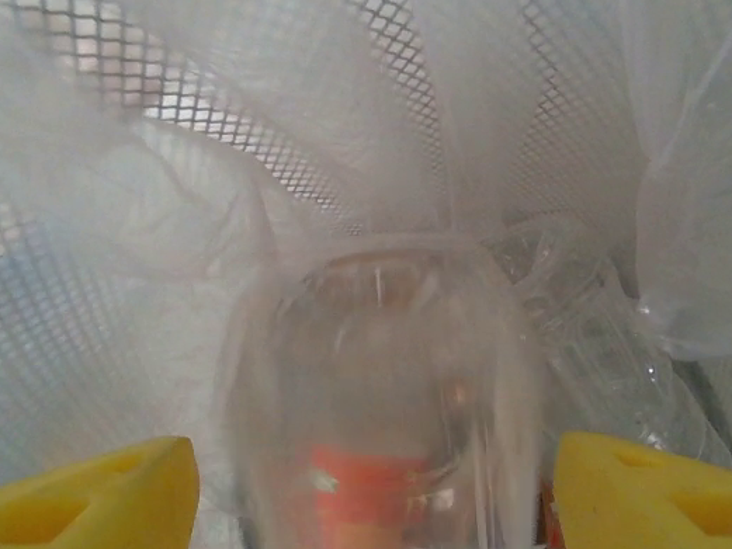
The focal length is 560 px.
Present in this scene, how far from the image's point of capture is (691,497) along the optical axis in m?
0.07

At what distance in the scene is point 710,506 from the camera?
0.07 meters

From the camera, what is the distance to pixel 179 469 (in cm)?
8.7

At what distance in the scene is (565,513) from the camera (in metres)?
0.09

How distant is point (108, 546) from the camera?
0.07 m

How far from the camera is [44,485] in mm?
73

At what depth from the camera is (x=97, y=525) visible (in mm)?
64

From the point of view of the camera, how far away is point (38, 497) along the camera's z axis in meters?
0.07

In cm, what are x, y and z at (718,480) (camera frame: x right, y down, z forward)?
(4.5, 2.6, 7.2)

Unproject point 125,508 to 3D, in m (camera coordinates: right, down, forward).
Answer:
(-0.030, 0.029, 0.069)

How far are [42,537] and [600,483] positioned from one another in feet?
0.25

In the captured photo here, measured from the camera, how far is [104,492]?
0.232ft

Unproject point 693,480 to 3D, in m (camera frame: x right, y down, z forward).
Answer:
(0.042, 0.027, 0.072)
